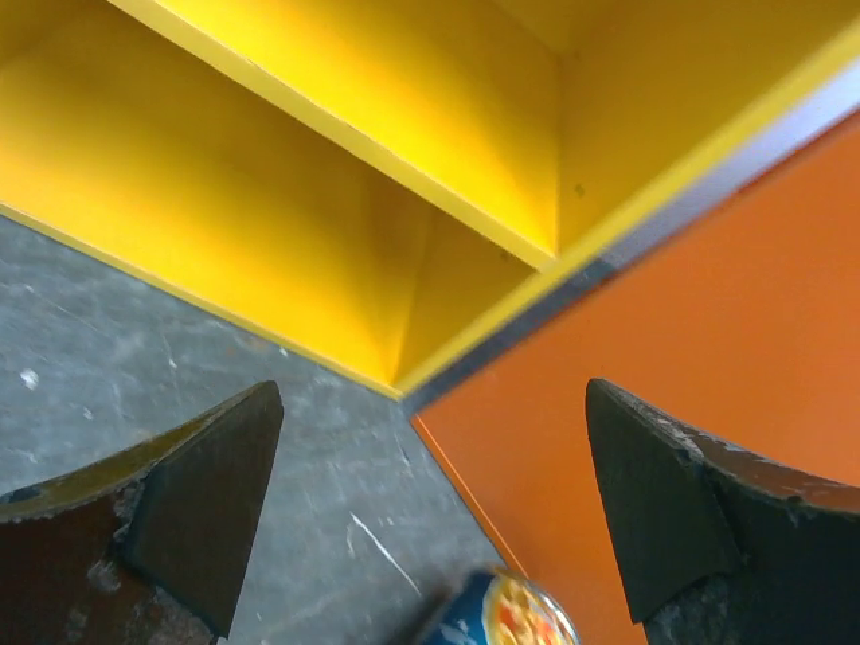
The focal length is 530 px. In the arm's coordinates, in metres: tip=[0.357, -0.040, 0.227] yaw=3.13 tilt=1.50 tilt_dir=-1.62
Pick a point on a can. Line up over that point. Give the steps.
Can: pixel (497, 610)
Where the gripper would land: (232, 539)
Gap right in the image ~ 0.132 m
Gap up in the image ~ -0.035 m
Image right, in the arm's axes = (cos(yaw), sin(yaw)) = (cos(3.13), sin(3.13)) = (-1.000, 0.012)
Image up, in the arm's axes = (-sin(yaw), cos(yaw)) = (-0.012, -1.000)
Move = gap right * image right + gap up * image up = 0.132 * (-1.000, 0.012) + (-0.035) * (-0.012, -1.000) = (-0.132, 0.037) m
Goal = tip + move = (0.357, -0.040) + (-0.132, 0.037) = (0.225, -0.003) m
Length of the move = sqrt((-0.132)**2 + 0.037**2) = 0.137 m
Lined up before the move (within 0.02 m)? 0.137 >= 0.02, so no
